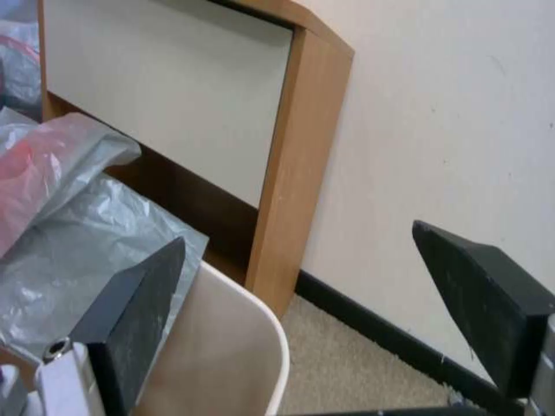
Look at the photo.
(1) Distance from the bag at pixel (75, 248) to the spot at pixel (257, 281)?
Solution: That's roughly 0.216 m.
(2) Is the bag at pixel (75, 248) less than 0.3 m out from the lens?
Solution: yes
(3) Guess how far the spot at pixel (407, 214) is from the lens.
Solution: It's about 0.603 m away.
